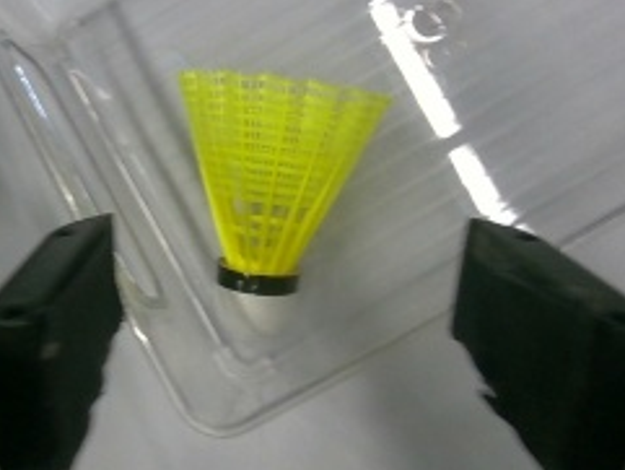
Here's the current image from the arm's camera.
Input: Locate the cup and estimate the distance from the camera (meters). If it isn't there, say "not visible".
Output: not visible
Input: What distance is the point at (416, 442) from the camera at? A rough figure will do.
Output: 0.20 metres
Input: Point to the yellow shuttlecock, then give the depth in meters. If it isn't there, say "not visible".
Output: (278, 188), 0.16 metres
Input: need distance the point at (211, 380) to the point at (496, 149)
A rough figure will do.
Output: 0.13 metres
